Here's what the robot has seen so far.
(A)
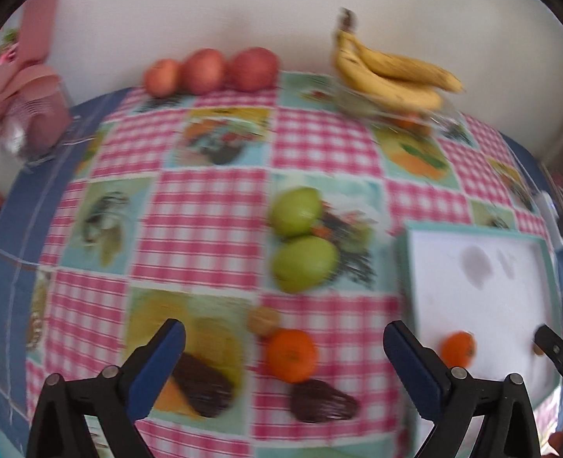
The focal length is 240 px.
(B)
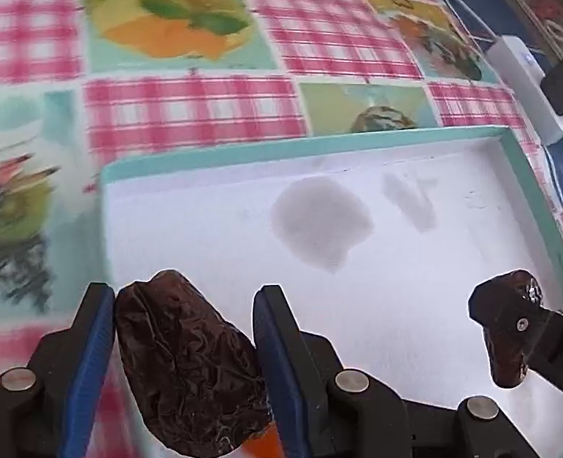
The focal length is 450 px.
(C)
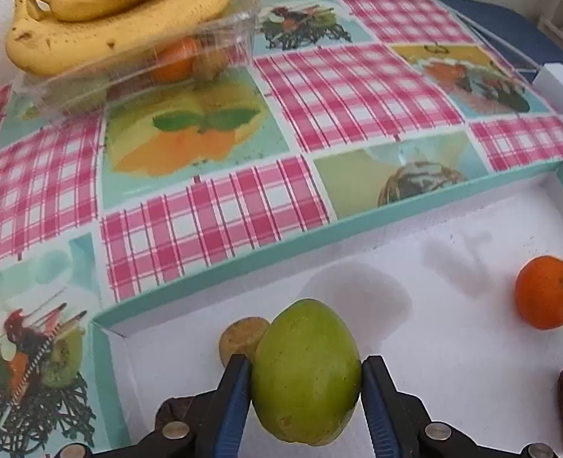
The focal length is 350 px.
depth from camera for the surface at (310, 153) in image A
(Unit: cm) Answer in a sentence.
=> The camera is 25.1 cm from the surface at (310, 153) in image A.
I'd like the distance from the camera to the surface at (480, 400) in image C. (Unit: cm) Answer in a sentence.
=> I'd say 13.5 cm.
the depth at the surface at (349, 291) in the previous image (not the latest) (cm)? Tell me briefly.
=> Approximately 22.5 cm.
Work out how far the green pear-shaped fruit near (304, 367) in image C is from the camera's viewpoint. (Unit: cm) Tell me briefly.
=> Roughly 10.0 cm.
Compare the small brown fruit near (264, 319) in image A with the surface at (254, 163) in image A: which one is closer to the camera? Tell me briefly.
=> the small brown fruit near (264, 319) in image A
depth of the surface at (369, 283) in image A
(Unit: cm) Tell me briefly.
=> Roughly 19.2 cm from the viewpoint.
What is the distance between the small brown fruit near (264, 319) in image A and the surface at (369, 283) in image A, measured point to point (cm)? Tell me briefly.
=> approx 9.6 cm
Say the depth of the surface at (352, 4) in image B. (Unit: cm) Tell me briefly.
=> Roughly 34.2 cm.
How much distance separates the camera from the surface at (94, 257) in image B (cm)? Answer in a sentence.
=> The depth is 18.3 cm.
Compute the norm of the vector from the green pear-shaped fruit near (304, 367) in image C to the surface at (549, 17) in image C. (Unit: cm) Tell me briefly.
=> 64.6 cm
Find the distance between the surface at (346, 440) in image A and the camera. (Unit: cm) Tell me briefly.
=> 12.9 cm, roughly.
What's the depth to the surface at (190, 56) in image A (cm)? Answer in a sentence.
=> It's about 27.8 cm away.
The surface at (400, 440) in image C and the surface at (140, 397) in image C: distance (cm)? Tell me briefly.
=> Estimated: 12.2 cm.
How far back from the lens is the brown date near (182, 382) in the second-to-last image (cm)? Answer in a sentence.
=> The camera is 10.6 cm from the brown date near (182, 382) in the second-to-last image.
